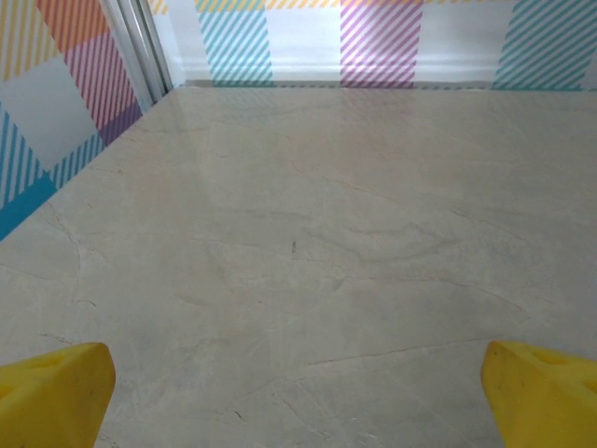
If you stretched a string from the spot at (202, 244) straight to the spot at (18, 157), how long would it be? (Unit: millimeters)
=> 230
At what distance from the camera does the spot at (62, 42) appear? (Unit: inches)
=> 14.8
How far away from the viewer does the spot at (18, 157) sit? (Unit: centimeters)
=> 34.3
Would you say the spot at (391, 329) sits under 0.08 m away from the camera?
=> No.
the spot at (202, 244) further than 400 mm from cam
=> No.
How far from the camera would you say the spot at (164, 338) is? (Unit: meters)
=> 0.201
